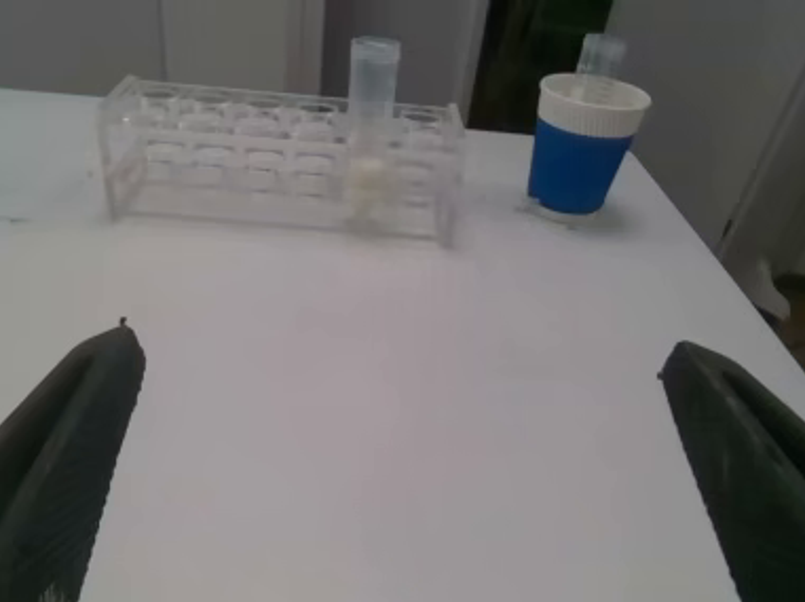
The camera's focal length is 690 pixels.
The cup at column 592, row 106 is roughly 61 mm across.
